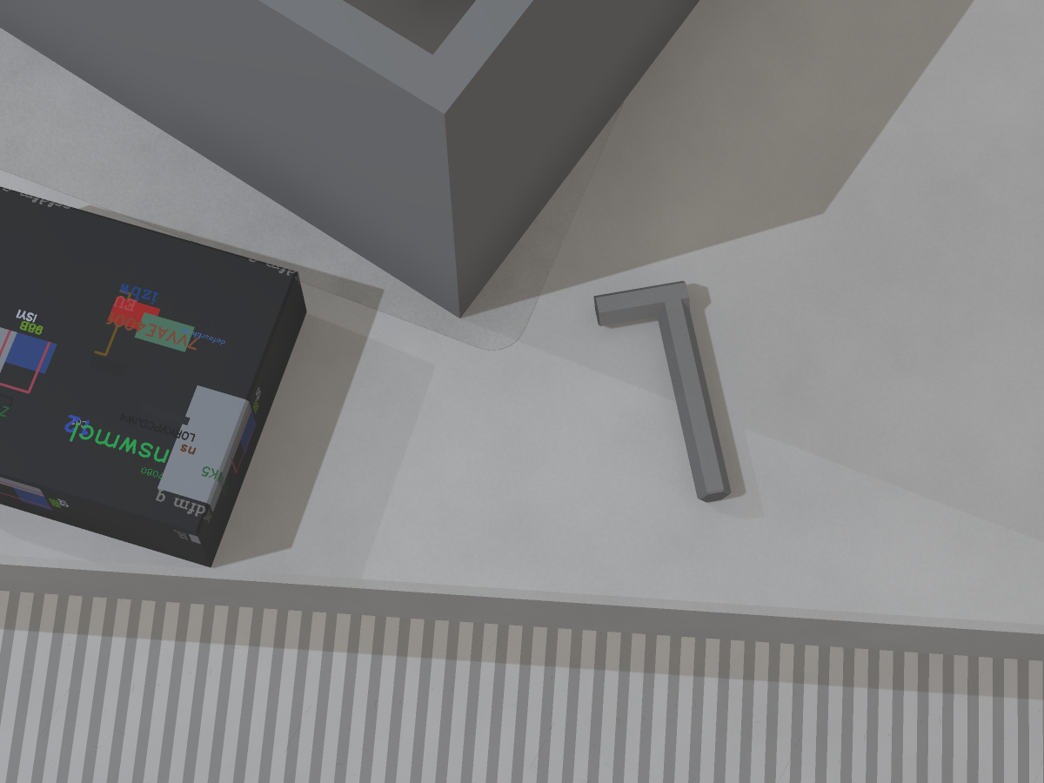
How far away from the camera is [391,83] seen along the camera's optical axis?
562 millimetres

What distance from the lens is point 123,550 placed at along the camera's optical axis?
25.46 inches

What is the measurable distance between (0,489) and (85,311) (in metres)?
0.052

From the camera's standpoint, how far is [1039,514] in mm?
649

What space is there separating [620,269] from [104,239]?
14.1cm

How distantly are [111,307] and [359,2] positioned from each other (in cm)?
12.5

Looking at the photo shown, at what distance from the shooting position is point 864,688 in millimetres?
1598

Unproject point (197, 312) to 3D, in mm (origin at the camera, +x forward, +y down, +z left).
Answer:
(641, -21, 85)

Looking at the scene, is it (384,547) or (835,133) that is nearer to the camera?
(384,547)

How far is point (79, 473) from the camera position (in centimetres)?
62.4

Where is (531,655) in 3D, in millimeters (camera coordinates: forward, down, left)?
(1608, 174, -6)

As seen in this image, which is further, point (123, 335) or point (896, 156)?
point (896, 156)

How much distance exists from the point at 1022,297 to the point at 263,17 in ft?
0.753

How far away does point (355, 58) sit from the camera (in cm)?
56.4

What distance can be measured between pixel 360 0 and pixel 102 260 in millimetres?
116

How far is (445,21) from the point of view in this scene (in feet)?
2.298

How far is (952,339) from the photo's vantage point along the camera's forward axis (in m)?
0.667

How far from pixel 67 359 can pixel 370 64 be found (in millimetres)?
130

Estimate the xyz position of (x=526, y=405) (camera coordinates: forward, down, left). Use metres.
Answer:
(0.661, 0.004, -0.001)

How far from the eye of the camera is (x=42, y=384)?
24.94 inches
